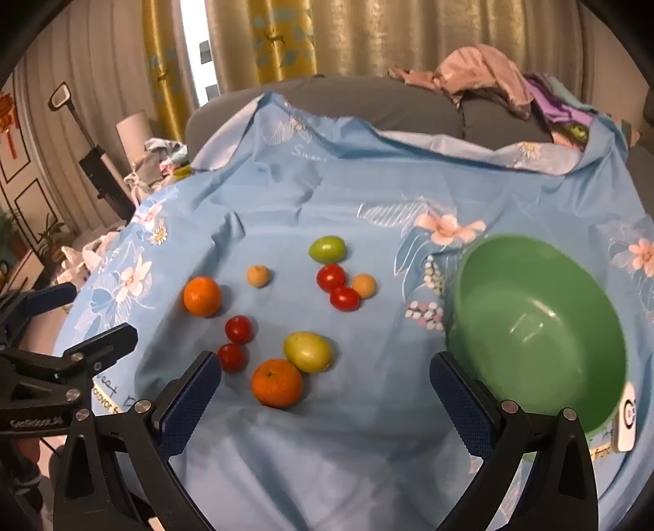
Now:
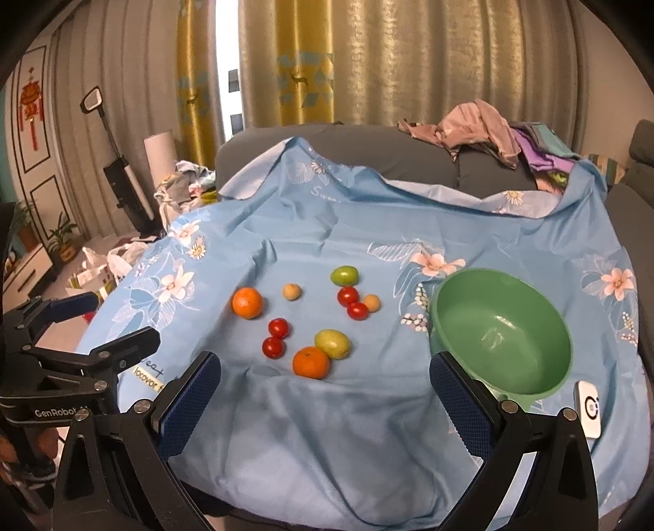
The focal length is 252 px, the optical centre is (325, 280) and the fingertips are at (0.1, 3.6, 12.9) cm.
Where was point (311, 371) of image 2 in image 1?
[276, 397]
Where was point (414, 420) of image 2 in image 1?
[425, 466]
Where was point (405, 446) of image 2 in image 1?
[410, 500]
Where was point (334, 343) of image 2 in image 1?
[308, 353]
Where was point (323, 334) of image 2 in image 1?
[293, 340]
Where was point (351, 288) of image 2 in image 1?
[335, 267]
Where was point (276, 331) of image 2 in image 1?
[234, 335]
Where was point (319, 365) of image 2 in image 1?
[286, 388]
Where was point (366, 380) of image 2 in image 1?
[355, 408]
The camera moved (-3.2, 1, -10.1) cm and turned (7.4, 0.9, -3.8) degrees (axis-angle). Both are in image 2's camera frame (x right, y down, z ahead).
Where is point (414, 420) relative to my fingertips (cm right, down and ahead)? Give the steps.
Same point in image 1: (425, 466)
Lens distortion: too large to triangulate
Depth: about 21.8 cm
Right of the camera: about 9.1 cm
Down from the camera: about 14.3 cm
From the fingertips = (right, down, depth) - fingertips = (9.1, 14.3, 21.8) - (0.1, 3.6, 12.9) = (9.0, 10.7, 8.9) cm
Between the fingers? no
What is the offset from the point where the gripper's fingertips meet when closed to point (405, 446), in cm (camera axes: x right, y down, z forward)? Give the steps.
Same point in image 1: (410, 500)
Lens distortion: too large to triangulate
Depth: about 20.5 cm
Right of the camera: about 8.1 cm
Down from the camera: about 16.7 cm
From the fingertips = (right, down, depth) - fingertips = (8.1, 16.7, 20.5) - (0.1, 3.6, 12.9) = (8.0, 13.1, 7.6) cm
Between the fingers? no
